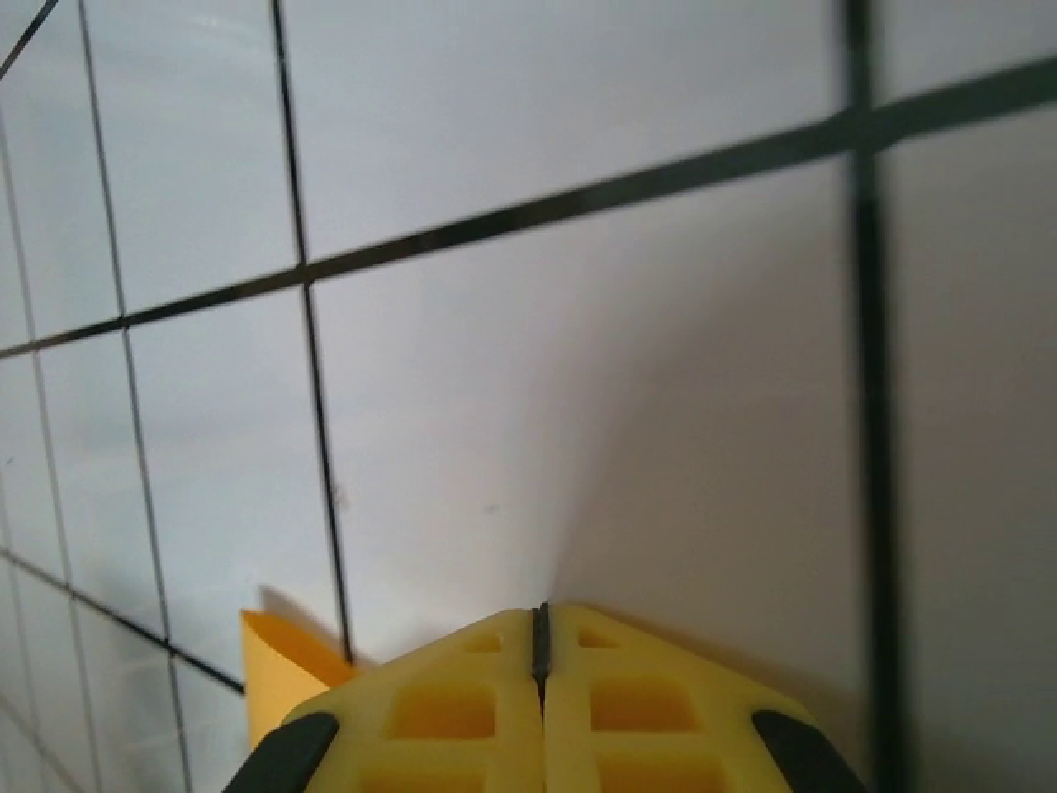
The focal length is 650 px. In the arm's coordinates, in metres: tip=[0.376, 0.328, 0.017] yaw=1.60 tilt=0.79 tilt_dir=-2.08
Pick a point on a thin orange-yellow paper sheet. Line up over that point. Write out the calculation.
Thin orange-yellow paper sheet: pixel (291, 668)
Spot straight below the gripper: (559, 635)
Offset right in the image ≈ -0.066 m
Offset up in the image ≈ -0.024 m
Image right, in the arm's axes = (cos(yaw), sin(yaw)) = (cos(1.60), sin(1.60)) = (-0.029, 1.000)
Image up, in the arm's axes = (-sin(yaw), cos(yaw)) = (-1.000, -0.029)
Move = offset right × image right + offset up × image up = -0.066 × (-0.029, 1.000) + (-0.024) × (-1.000, -0.029) = (0.026, -0.065) m
Target = tip + move = (0.376, 0.328) + (0.026, -0.065) = (0.402, 0.263) m
Length of the move = √(0.026² + (-0.065)²) = 0.070 m
Lined up before the move (within 0.02 m)? 0.070 ≥ 0.02, so no
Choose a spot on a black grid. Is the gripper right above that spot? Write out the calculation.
Black grid: pixel (864, 128)
Spot straight below the gripper: (559, 635)
Offset right in the image ≈ 0.041 m
Offset up in the image ≈ 0.063 m
Image right, in the arm's axes = (cos(yaw), sin(yaw)) = (cos(1.60), sin(1.60)) = (-0.029, 1.000)
Image up, in the arm's axes = (-sin(yaw), cos(yaw)) = (-1.000, -0.029)
Move = offset right × image right + offset up × image up = 0.041 × (-0.029, 1.000) + 0.063 × (-1.000, -0.029) = (-0.064, 0.039) m
Target = tip + move = (0.376, 0.328) + (-0.064, 0.039) = (0.312, 0.367) m
Length of the move = √((-0.064)² + 0.039²) = 0.075 m
Lined up (within 0.02 m)? 0.075 ≥ 0.02, so no
